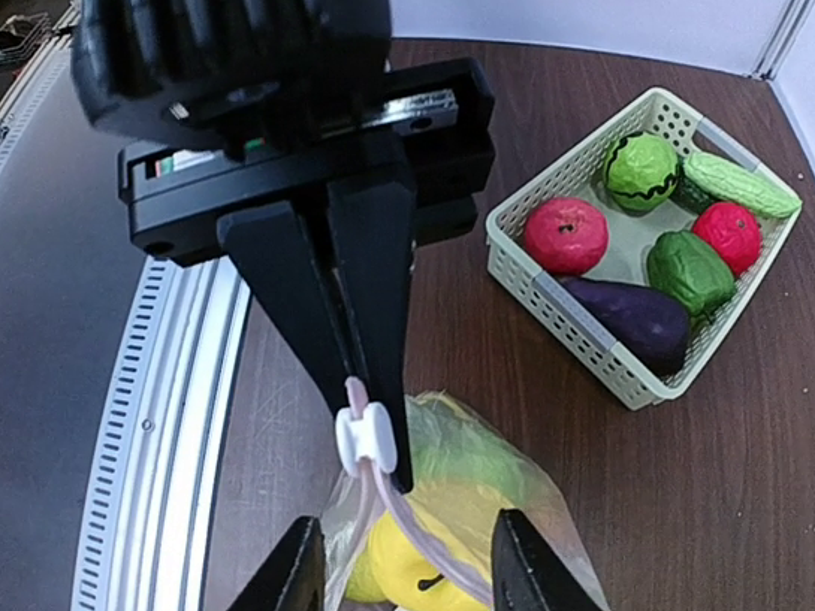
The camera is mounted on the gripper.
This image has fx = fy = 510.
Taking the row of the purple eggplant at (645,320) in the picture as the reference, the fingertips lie below it.
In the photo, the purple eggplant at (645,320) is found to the right of the gripper.
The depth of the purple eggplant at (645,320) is 37 centimetres.
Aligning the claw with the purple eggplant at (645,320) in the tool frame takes 19 centimetres right and 10 centimetres down.
